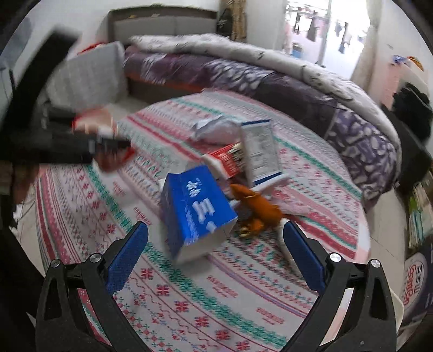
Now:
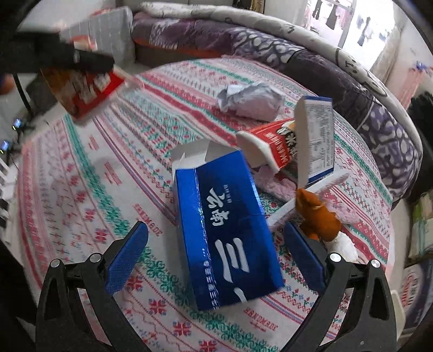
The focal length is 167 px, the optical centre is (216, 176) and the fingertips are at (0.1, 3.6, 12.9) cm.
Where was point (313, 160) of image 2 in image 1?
[256, 168]
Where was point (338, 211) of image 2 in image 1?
[285, 204]
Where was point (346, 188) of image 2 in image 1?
[300, 187]
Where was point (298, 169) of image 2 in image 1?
[247, 175]
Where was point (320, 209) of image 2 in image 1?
[254, 199]
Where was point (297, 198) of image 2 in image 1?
[232, 191]
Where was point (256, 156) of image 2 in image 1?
[214, 171]
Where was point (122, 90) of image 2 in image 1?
[121, 130]
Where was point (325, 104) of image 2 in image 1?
[263, 125]
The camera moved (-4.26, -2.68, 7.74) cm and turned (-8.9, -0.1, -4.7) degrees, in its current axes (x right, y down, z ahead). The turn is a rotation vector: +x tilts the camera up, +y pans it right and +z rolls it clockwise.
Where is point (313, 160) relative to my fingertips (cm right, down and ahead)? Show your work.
In image 1: (256, 168)
Lens distortion: too large to triangulate
Depth by eye ≈ 15.6 cm
Right of the camera ≈ 10.3 cm
Down from the camera ≈ -1.7 cm
From the fingertips = (right, down, depth) − fingertips = (10.3, -1.7, 15.6) − (0.1, 3.6, 12.9) = (10.2, -5.3, 2.7) cm
Between the fingers? no
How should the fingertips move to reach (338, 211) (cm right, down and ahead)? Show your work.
In image 1: (285, 204)
Lens distortion: too large to triangulate
Depth by eye ≈ 15.5 cm
Right of the camera ≈ 14.3 cm
Down from the camera ≈ 4.0 cm
From the fingertips = (right, down, depth) − fingertips = (14.3, 4.0, 15.5) − (0.1, 3.6, 12.9) = (14.2, 0.4, 2.6) cm
Between the fingers? no
